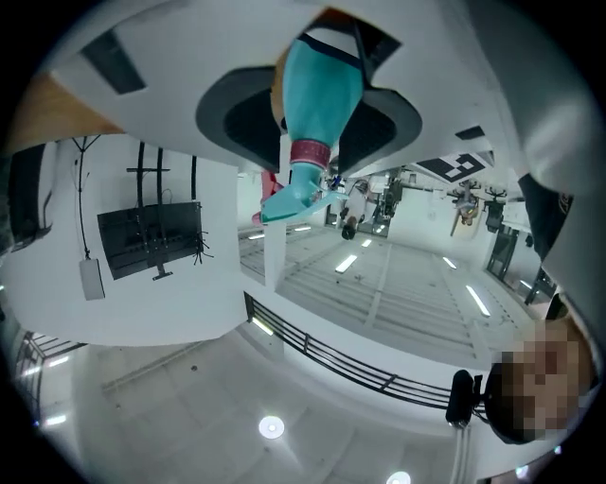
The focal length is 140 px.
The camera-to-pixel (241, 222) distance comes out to 4.67 m.
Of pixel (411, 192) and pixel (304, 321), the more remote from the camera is pixel (411, 192).
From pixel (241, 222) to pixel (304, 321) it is 4.00 m.
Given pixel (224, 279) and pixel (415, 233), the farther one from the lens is pixel (415, 233).
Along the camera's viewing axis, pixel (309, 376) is 2.75 m out.
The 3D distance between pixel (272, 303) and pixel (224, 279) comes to 0.96 m.
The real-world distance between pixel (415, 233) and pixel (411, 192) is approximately 1.62 m.
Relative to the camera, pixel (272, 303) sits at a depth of 2.29 m.
